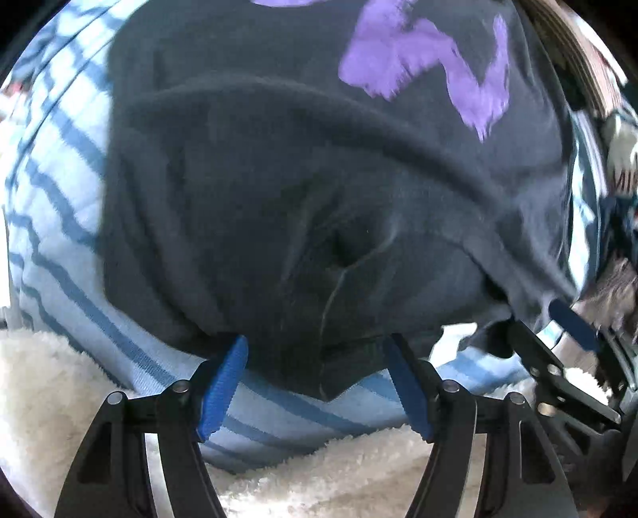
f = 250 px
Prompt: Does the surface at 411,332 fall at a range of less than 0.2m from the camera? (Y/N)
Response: Y.

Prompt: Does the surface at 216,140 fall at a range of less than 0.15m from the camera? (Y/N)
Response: Y.

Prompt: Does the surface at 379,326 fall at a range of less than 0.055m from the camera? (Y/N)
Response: N.

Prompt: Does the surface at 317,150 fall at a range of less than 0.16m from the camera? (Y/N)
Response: Y.

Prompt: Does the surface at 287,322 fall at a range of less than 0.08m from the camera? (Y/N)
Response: N.

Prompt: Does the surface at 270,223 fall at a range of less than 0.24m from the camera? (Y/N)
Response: Y.

